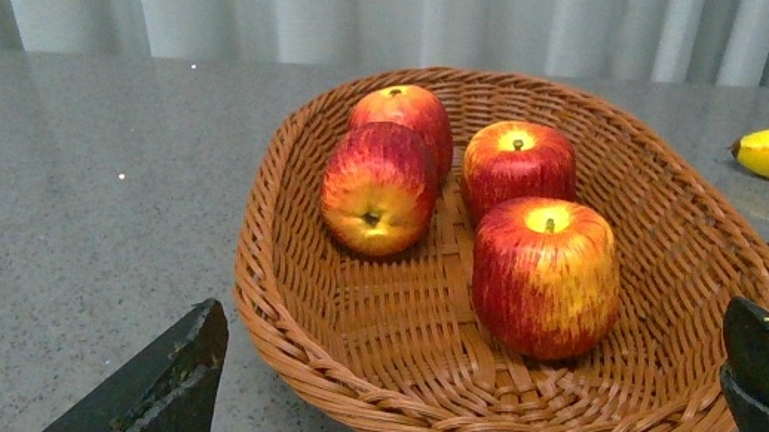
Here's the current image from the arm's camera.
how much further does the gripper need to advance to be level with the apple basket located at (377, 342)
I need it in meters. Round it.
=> Approximately 0.13 meters.
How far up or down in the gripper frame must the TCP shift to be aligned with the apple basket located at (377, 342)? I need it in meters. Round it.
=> You'd move 0.14 meters down.
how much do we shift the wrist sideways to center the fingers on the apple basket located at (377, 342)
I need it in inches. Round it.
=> Roughly 1 inch left.
